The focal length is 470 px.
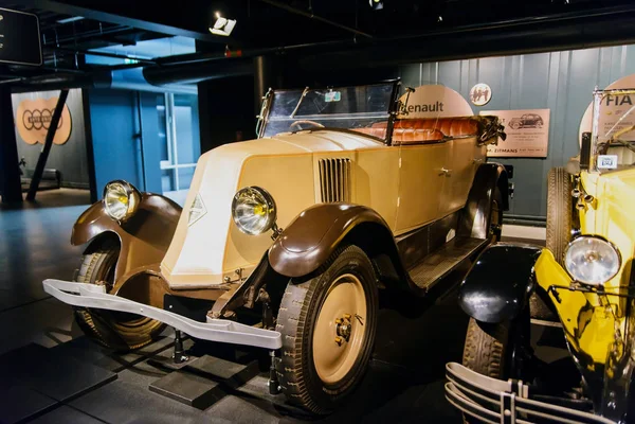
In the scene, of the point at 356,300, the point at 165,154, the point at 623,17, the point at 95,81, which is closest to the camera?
the point at 356,300

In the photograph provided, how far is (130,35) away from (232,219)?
29.0ft

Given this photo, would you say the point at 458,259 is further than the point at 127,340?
Yes

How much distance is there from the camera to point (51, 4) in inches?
207

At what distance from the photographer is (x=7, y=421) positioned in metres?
2.54

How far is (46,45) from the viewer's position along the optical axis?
378 inches

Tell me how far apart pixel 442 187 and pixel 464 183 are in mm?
681

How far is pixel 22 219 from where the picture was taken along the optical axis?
30.1 feet

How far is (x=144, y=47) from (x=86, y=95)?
2.15 metres

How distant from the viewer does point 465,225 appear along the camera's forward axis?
5023 millimetres

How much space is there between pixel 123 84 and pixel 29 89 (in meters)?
3.57

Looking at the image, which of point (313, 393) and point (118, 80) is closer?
point (313, 393)

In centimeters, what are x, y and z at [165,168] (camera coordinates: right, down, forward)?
(-454, -131, 1416)

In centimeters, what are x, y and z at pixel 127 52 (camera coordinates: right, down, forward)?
(-500, -419, 1249)

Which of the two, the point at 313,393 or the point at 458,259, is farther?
the point at 458,259

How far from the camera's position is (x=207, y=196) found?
2.85 meters

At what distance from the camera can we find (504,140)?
640cm

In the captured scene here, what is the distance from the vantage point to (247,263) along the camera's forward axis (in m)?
2.77

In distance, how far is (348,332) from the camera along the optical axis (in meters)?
2.72

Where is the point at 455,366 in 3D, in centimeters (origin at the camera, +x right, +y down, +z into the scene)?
(56, 62, 192)

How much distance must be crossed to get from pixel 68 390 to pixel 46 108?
14.1 m

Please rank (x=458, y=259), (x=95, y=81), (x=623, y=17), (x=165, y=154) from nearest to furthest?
(x=458, y=259)
(x=623, y=17)
(x=95, y=81)
(x=165, y=154)

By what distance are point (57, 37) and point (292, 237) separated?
9793 millimetres
